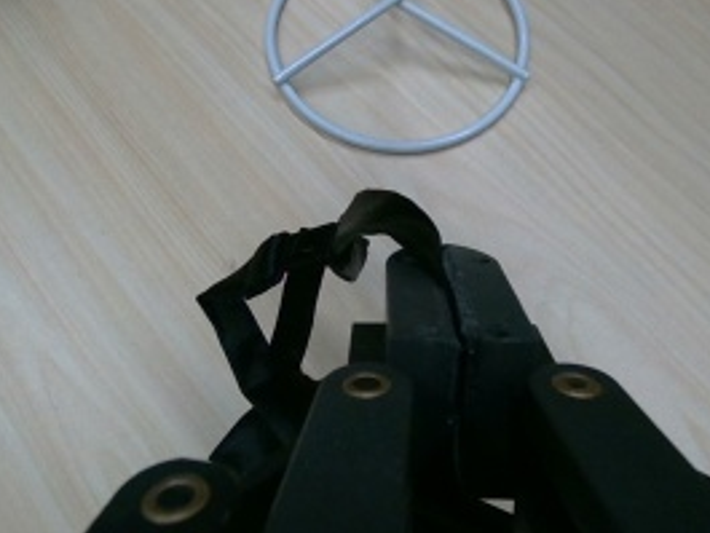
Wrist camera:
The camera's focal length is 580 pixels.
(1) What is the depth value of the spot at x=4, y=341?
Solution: around 25.1 cm
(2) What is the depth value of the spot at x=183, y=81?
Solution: around 29.3 cm
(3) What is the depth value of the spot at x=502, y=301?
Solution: around 9.2 cm
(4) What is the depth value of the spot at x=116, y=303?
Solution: around 25.6 cm
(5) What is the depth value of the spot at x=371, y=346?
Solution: around 9.6 cm
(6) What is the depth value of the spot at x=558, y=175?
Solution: around 27.6 cm
